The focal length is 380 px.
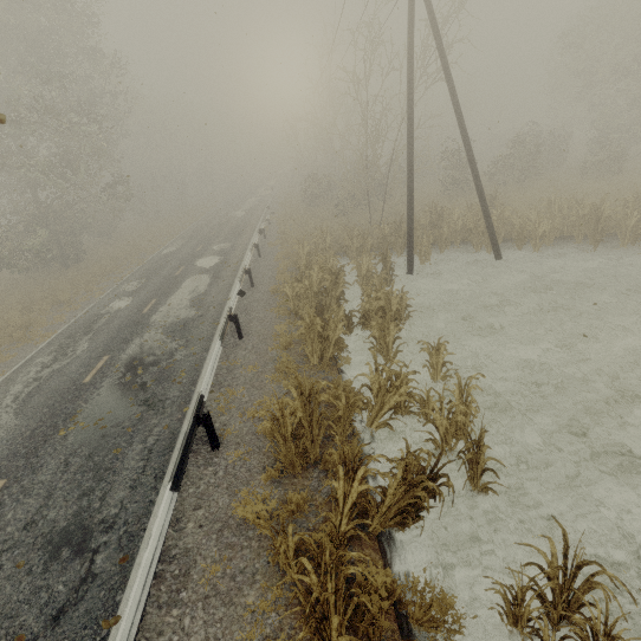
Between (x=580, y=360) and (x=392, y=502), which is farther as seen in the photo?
(x=580, y=360)

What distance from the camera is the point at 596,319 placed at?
11514mm

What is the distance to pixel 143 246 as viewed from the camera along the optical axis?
29.8 m

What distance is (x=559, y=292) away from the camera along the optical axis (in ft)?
43.5

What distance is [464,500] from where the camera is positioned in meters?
7.00

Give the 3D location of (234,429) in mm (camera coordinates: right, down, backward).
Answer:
(-1963, 2454, -8598)

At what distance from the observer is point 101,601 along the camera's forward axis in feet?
17.8

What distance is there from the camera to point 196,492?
7.13m

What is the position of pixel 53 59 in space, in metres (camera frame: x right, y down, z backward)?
(-14.75, -14.42, -19.43)

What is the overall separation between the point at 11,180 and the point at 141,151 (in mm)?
19778

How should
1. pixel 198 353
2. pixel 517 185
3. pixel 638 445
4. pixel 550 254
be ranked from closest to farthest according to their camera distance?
pixel 638 445 < pixel 198 353 < pixel 550 254 < pixel 517 185

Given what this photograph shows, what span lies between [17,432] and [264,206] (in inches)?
1344

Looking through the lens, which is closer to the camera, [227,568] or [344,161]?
[227,568]

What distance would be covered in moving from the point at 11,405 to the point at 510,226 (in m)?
21.4

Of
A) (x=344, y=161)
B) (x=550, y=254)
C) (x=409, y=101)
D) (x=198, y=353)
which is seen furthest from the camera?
(x=344, y=161)

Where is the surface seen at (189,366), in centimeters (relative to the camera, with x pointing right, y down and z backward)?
(-390, 133, -1110)

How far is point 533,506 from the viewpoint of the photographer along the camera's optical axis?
676 cm

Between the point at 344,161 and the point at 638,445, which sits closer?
the point at 638,445

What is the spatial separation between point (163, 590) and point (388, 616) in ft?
10.5

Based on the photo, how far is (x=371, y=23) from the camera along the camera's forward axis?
18.6 meters

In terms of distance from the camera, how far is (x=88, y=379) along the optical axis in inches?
435
